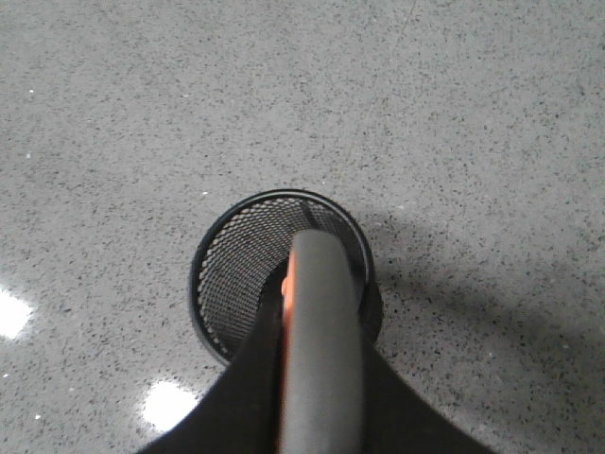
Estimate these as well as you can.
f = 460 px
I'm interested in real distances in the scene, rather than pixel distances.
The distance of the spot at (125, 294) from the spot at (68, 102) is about 19.4 cm.
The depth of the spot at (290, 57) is 37.4 cm.
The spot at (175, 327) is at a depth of 31.4 cm.
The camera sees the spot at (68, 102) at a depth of 41.3 cm.
